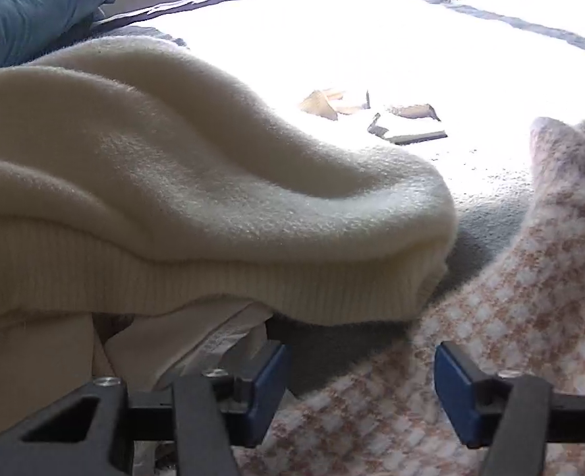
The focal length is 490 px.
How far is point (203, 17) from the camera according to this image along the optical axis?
0.826m

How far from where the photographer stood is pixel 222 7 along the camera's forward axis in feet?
2.894

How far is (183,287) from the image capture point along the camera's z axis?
0.224 meters

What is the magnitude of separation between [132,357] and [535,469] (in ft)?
0.597

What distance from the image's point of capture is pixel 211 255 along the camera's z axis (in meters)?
0.227

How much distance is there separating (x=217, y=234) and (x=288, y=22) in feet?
1.870

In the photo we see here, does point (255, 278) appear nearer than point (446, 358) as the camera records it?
No

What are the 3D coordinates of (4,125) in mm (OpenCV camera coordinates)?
(-152, -57, 221)

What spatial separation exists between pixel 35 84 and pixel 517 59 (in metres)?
0.481

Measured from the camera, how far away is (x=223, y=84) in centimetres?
27.6

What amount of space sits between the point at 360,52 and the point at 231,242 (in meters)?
0.393

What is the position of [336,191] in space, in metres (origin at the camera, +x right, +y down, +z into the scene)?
(0.023, -0.025, 0.260)

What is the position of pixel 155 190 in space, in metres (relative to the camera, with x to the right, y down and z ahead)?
(-0.067, -0.023, 0.234)

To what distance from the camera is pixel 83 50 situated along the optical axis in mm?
273

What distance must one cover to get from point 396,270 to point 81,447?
7.10 inches

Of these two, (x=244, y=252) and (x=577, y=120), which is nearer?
(x=244, y=252)

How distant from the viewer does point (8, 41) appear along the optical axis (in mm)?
688

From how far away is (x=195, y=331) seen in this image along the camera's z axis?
0.706 feet

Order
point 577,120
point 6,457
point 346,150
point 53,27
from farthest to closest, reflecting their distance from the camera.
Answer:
point 53,27
point 577,120
point 346,150
point 6,457

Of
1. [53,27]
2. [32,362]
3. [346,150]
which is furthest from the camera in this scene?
[53,27]

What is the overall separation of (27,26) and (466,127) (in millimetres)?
789

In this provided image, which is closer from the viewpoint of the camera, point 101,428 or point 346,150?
point 101,428

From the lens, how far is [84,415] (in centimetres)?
9.0
